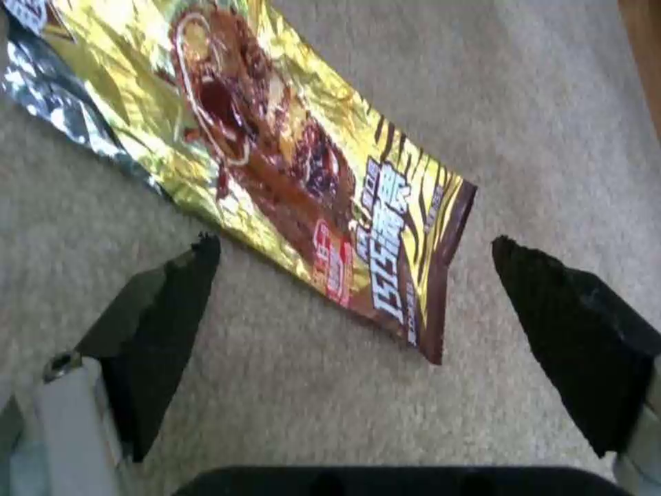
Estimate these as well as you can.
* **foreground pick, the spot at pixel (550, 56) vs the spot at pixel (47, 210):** spot at pixel (47, 210)
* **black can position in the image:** Black can not found
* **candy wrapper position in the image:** (288, 158)
